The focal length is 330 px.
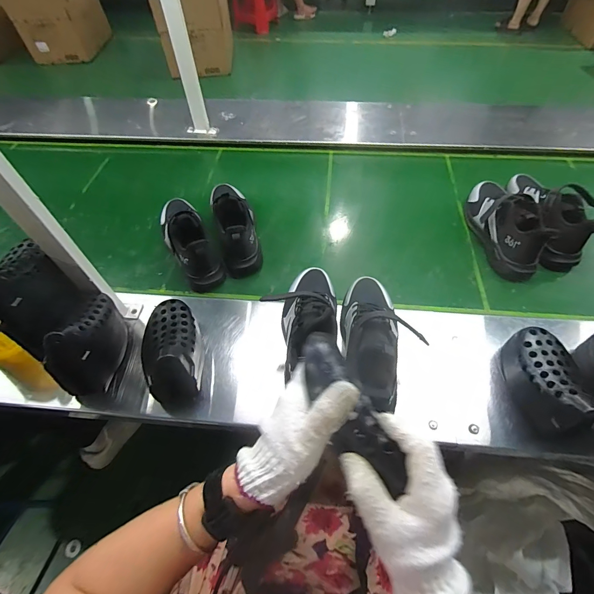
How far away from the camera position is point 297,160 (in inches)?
37.05

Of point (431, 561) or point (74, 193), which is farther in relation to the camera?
point (74, 193)

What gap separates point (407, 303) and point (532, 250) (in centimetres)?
25.9

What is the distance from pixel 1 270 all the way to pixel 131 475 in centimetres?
101.9

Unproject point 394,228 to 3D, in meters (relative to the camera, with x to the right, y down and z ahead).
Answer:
(0.230, -0.162, 0.778)

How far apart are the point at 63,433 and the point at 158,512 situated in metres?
1.142

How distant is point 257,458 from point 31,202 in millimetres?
410

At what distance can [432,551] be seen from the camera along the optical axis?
25.8 cm

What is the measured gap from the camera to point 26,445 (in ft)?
3.729

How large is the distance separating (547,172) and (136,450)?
5.107 feet

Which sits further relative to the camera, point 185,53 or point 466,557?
point 185,53

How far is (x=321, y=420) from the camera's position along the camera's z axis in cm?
28.5

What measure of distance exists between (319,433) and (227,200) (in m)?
0.503

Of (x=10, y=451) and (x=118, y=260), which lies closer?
(x=118, y=260)

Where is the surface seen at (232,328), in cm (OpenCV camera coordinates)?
(-12.1, 5.9, 61.1)

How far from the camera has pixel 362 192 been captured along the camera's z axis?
0.858 metres

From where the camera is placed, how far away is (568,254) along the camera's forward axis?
2.240ft

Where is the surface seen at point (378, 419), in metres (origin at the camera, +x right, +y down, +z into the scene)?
(0.074, 0.112, 0.300)

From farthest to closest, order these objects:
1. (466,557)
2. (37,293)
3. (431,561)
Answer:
(466,557)
(37,293)
(431,561)

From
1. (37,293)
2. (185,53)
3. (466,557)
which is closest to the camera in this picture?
(37,293)

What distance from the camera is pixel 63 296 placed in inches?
21.05

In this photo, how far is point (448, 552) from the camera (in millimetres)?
262

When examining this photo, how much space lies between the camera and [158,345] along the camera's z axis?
49.9cm
